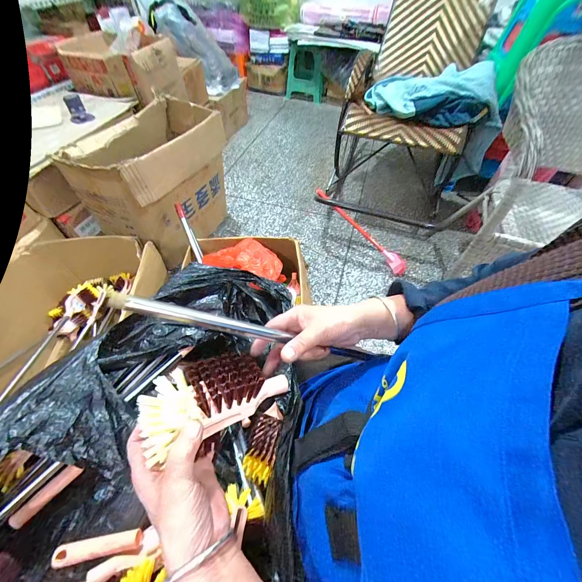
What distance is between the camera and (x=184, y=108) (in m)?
1.09

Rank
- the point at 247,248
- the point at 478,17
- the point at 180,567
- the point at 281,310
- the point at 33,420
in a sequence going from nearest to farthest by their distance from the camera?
the point at 180,567 < the point at 33,420 < the point at 281,310 < the point at 247,248 < the point at 478,17

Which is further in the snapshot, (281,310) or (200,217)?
(200,217)

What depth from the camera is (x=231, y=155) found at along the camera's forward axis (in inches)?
70.33

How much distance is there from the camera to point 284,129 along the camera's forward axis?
6.593ft

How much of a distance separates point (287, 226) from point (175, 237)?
1.818 ft

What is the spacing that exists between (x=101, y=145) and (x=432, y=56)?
5.401 ft

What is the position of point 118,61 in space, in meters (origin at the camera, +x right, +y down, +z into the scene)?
(-0.685, -0.912, 1.085)

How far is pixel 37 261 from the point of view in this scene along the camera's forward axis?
0.92 metres

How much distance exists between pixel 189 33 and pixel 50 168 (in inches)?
51.60

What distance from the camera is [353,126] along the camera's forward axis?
3.794 feet

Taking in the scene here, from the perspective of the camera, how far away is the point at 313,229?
1393mm

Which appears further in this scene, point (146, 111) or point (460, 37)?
point (460, 37)

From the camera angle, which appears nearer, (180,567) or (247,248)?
(180,567)

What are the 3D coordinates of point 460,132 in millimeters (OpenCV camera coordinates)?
(663, -623, 1068)

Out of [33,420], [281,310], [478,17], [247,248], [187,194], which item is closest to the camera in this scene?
[33,420]

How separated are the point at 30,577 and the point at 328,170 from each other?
191.7 cm

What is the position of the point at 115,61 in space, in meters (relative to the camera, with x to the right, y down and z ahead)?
(-0.695, -0.912, 1.082)

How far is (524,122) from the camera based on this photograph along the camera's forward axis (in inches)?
26.46

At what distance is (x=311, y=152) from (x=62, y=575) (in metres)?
2.07

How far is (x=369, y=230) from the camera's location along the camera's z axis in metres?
1.41

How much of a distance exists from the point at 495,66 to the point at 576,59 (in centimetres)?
34.3

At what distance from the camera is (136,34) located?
119.8 cm
